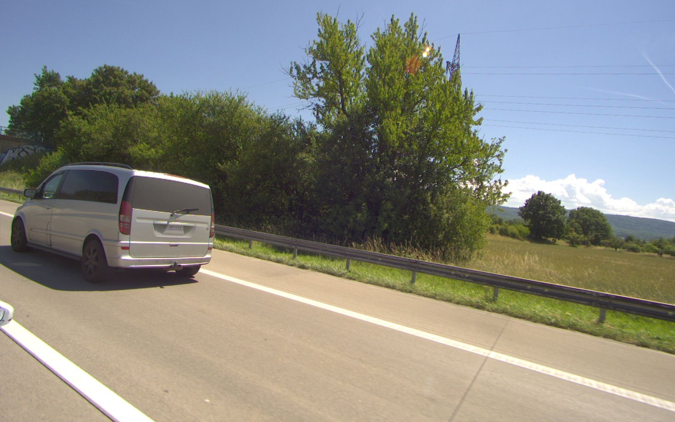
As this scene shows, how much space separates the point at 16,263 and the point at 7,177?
155 feet

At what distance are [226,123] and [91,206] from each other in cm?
1673

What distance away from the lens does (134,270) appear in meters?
4.91

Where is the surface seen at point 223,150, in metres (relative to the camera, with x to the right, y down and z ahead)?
(-6.83, -3.97, 20.51)

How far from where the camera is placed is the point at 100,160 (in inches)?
1057

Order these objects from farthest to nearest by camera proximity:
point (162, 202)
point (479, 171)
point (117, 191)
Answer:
point (479, 171)
point (117, 191)
point (162, 202)

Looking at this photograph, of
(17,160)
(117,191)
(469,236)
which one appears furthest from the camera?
(17,160)

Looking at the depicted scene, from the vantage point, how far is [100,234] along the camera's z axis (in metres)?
5.47

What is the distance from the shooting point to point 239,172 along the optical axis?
18000mm

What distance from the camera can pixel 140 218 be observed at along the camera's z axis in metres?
4.97

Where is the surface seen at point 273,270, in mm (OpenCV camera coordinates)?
(-1748, 1287, 9275)

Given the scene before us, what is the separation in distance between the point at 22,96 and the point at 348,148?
66.4 m

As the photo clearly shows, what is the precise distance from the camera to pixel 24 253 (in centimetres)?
720

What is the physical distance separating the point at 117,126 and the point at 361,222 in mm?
19888

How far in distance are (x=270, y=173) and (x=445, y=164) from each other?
9.03 metres

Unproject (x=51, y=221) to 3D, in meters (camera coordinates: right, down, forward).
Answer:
(-5.34, 0.01, 6.43)

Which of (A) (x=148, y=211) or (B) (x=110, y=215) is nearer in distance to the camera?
(A) (x=148, y=211)

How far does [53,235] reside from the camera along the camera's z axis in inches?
251

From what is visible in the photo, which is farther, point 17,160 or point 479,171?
point 17,160

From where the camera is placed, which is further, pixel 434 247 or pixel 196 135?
pixel 196 135

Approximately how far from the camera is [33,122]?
5428cm

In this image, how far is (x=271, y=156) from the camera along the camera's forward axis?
19.1 m

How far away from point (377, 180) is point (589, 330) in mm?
9970
